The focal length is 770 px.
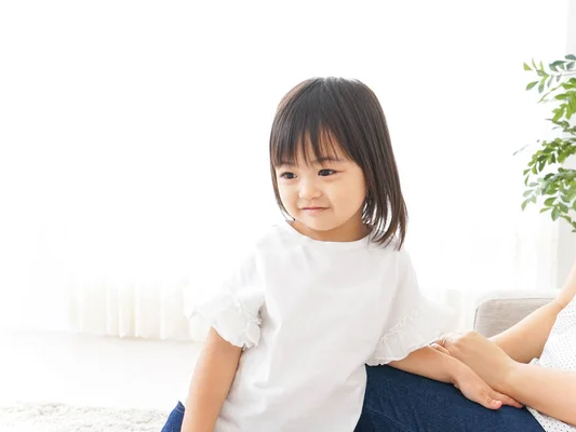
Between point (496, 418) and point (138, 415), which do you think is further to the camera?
point (138, 415)

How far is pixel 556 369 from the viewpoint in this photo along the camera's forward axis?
50.3 inches

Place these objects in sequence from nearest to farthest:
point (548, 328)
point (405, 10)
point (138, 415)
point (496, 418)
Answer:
point (496, 418)
point (548, 328)
point (138, 415)
point (405, 10)

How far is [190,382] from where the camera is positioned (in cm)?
125

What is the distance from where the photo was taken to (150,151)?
3.17 metres

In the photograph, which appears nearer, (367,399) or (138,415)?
(367,399)

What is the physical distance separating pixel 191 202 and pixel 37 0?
104 cm

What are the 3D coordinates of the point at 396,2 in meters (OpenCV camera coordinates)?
(0.41, -0.82, 2.95)

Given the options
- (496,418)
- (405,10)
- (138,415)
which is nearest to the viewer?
(496,418)

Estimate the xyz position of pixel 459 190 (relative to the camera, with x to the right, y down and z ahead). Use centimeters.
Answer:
(68, -10, 303)

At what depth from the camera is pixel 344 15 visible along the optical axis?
2973 mm

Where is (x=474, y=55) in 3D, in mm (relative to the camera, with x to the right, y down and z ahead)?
(716, -615, 2937)

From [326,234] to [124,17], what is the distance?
2.10m

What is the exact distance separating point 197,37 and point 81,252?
3.37ft

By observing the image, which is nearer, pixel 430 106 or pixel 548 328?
pixel 548 328

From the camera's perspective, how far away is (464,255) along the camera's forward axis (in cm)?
308

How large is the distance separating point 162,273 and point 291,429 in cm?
203

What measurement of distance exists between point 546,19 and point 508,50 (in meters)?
0.17

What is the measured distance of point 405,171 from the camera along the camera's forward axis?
9.94 ft

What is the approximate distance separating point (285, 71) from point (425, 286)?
3.36 feet

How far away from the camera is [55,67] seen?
3.21 metres

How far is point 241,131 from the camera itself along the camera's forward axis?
3.10 meters

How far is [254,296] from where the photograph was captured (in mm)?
1249
